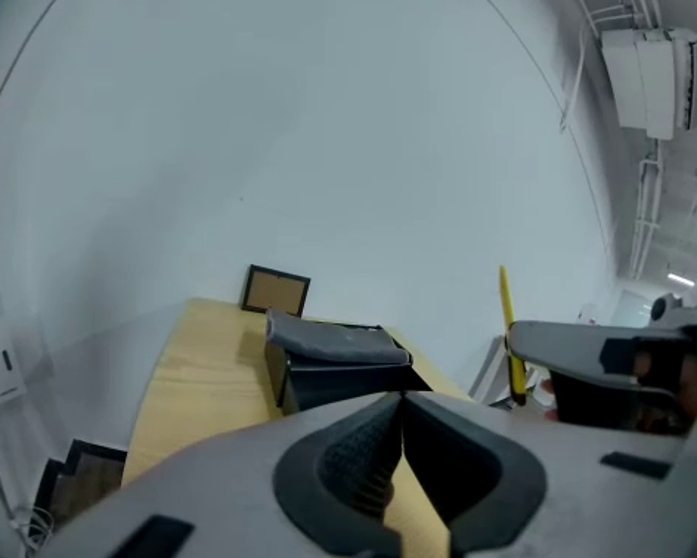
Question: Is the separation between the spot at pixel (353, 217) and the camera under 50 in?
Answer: yes

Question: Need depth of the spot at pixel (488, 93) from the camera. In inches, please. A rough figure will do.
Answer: Close to 23 in.

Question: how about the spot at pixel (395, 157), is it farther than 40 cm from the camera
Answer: yes

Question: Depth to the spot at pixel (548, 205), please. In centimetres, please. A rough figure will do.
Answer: Looks like 90 cm.

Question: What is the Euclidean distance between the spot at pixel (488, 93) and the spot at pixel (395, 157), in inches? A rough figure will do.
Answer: Approximately 20 in.

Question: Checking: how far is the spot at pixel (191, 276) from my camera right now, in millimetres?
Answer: Estimated at 493 mm.

